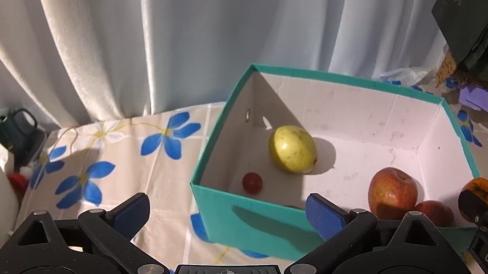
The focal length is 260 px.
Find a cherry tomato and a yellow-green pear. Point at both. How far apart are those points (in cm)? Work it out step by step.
Cherry tomato: pixel (252, 182), depth ≈ 31.2 cm
Yellow-green pear: pixel (292, 149), depth ≈ 29.6 cm
Offset in the image plane ≈ 6.2 cm
Depth offset = 31.2 − 29.6 = 1.6 cm
Total distance = √(offset in the image plane² + depth offset²) = √(6.2² + 1.6²) = 6.4 cm
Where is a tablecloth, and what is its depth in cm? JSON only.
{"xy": [115, 154], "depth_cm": 38.2}
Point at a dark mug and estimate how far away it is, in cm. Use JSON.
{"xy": [13, 127], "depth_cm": 36.9}
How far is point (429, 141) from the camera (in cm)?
29.5
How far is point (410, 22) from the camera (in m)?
0.40
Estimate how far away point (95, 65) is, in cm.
35.0
